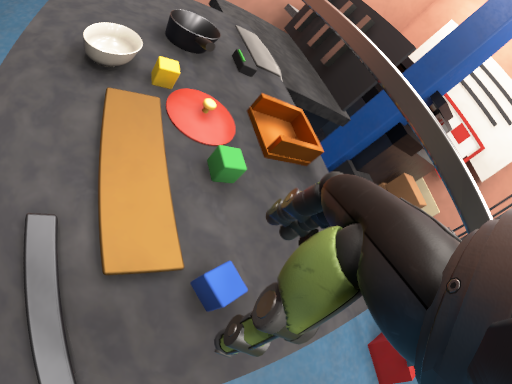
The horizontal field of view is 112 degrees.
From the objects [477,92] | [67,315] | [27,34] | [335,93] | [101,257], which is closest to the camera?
[67,315]

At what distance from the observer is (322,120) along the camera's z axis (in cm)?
127.5

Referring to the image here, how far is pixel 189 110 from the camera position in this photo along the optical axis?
45.4cm

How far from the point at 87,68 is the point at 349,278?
0.505 m

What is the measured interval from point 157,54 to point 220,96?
0.179m

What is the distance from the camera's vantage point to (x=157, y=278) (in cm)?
28.4

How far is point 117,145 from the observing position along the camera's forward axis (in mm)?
322

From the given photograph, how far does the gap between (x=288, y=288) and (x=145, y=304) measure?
233 millimetres

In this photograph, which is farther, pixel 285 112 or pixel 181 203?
pixel 285 112

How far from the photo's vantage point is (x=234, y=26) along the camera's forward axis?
0.891 meters

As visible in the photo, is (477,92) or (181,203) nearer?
(181,203)

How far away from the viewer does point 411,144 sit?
211.2 cm

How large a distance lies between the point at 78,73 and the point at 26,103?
0.383 ft

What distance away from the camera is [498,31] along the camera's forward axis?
1.081 metres

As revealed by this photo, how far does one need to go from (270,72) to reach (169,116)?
1.670 ft

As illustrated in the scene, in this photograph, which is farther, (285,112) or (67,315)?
(285,112)

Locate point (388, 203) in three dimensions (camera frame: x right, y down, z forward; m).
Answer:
(0.047, 0.004, 0.084)

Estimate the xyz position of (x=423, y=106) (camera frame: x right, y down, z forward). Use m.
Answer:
(0.348, -0.177, 0.447)

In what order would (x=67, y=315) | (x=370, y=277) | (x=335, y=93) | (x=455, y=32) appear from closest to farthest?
1. (x=370, y=277)
2. (x=67, y=315)
3. (x=335, y=93)
4. (x=455, y=32)

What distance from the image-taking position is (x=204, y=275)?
27.8cm

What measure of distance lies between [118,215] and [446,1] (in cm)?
564.2

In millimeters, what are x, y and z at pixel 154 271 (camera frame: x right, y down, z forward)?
(-116, 91, 274)

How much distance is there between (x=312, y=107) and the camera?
1.083m
